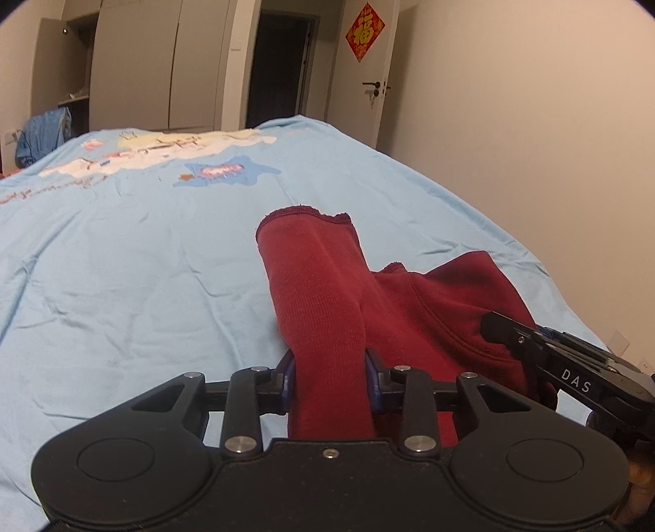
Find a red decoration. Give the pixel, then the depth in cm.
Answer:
[364, 30], 183.9 cm

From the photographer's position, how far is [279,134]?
119.6 cm

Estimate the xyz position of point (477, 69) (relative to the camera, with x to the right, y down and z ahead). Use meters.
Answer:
(0.891, -1.318, 1.399)

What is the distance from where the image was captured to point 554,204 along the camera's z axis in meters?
1.171

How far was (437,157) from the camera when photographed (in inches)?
75.91

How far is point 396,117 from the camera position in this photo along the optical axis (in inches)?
89.53

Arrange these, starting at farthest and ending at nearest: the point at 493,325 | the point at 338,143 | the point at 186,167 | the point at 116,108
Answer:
the point at 116,108
the point at 338,143
the point at 186,167
the point at 493,325

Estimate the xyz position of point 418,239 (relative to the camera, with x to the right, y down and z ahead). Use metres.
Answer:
(0.138, -0.070, 0.484)

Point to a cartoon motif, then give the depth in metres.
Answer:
[163, 151], 0.911 metres

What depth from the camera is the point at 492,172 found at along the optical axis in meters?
1.518

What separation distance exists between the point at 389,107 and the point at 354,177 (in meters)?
2.105

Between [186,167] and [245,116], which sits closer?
[186,167]

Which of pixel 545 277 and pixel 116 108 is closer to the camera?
pixel 545 277

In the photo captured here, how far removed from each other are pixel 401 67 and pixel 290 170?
2.145 m

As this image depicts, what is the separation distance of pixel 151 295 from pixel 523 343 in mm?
363

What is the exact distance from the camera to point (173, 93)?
2.021 metres

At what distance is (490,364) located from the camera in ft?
0.669

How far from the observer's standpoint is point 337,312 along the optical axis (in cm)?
15.3

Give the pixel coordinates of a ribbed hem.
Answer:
(305,215)

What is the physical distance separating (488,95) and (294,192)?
1578mm
